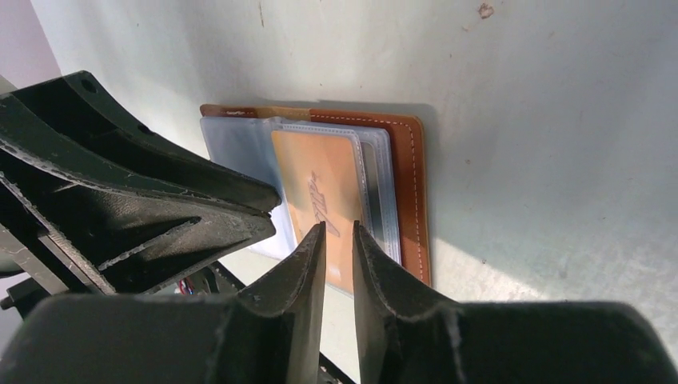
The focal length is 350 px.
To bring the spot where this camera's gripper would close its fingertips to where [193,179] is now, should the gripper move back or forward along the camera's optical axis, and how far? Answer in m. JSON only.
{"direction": "forward", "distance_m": 0.037}

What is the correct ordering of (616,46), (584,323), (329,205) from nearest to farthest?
(584,323)
(616,46)
(329,205)

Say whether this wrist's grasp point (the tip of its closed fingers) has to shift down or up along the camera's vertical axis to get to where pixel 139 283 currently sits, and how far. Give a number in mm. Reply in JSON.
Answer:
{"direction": "down", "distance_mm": 29}

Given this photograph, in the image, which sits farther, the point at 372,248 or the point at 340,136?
the point at 340,136

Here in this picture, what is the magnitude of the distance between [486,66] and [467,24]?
1.4 cm

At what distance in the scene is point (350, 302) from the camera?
21.1 cm

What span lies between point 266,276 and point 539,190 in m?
0.086

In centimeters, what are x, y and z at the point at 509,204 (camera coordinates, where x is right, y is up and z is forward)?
(5.7, -0.4, 11.6)

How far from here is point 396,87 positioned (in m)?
0.127

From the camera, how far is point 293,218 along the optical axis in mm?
196

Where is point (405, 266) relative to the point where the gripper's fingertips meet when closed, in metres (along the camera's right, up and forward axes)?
(0.030, -0.017, 0.007)

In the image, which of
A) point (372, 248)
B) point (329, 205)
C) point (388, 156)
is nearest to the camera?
point (372, 248)

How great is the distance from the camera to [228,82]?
0.203m

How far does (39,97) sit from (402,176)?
173 mm

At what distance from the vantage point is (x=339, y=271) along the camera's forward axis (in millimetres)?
186

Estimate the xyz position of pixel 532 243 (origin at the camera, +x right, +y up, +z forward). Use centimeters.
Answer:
(6.4, -1.7, 11.6)

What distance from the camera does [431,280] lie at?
15.5 cm

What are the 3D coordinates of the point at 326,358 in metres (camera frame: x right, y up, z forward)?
(-0.012, -0.130, 0.268)

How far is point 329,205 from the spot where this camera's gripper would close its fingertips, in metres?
0.022

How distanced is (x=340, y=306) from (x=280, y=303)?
16.0 centimetres

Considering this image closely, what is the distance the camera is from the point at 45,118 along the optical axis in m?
0.164

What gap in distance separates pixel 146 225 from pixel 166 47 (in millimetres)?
140

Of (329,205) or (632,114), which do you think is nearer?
(632,114)

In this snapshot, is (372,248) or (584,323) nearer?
(584,323)

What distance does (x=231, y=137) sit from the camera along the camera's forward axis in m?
0.205

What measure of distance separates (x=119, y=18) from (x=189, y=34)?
11.2 centimetres

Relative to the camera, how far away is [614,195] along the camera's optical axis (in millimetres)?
94
